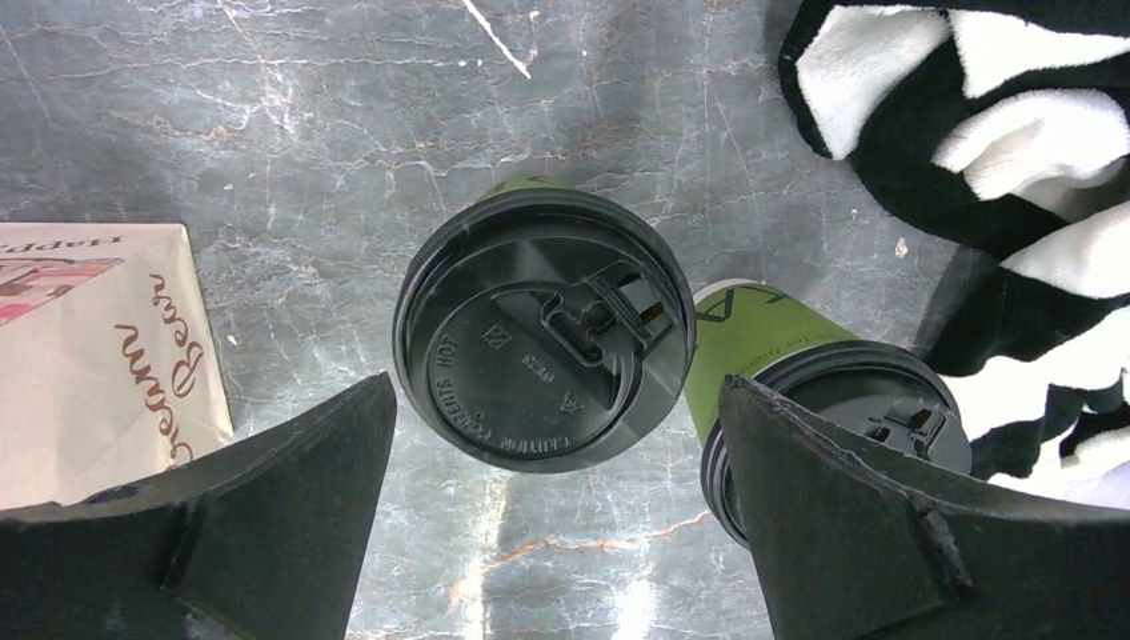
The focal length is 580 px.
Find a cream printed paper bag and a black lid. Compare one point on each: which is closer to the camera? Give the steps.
Cream printed paper bag: at (111, 387), depth ~ 20.2 cm
Black lid: at (543, 332), depth ~ 15.9 cm
Compare the depths: 15.9 < 20.2
Closer: black lid
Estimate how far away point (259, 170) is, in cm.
24.6
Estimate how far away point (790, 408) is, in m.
0.115
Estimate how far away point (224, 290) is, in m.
0.267
